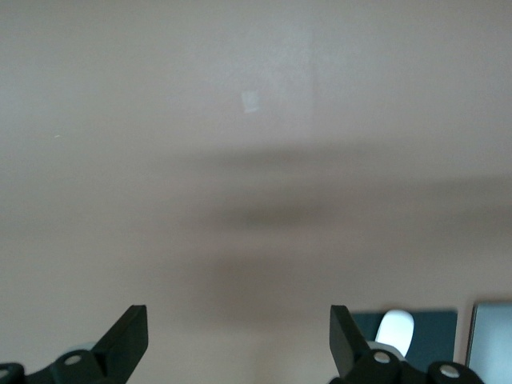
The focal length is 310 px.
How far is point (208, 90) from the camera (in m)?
0.469
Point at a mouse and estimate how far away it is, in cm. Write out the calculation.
Location: (394, 326)
Opposite edges: (390, 345), (405, 311)
Apparent size = sqrt((405 - 390)^2 + (345 - 311)^2) = 37 px
Physical size ≈ 7.0 cm
Distance from the camera = focal length * physical size / apparent size = 310 * 7.0 / 37 = 58.6 cm
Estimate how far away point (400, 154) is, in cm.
47.7
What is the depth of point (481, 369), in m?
0.573
